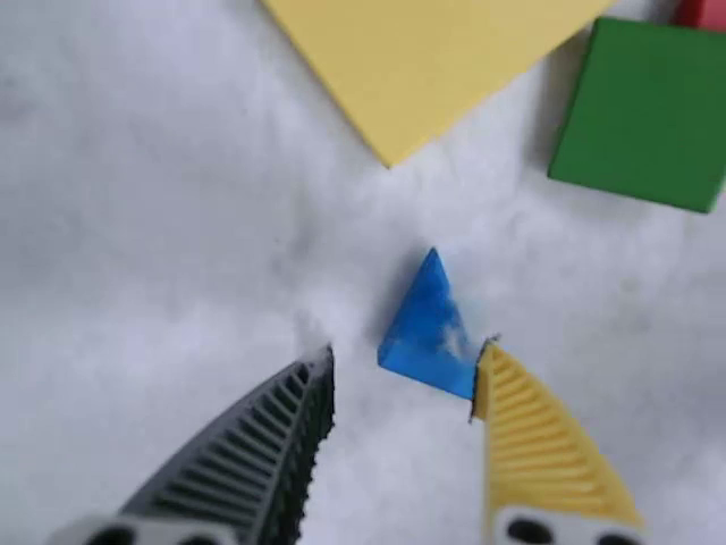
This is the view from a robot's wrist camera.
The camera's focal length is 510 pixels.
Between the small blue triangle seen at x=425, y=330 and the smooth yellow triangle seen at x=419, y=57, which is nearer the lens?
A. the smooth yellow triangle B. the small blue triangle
A
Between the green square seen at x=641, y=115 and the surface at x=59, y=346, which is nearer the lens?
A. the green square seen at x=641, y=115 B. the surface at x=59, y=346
A
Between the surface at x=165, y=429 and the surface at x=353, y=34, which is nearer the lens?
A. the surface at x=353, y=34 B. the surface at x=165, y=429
A
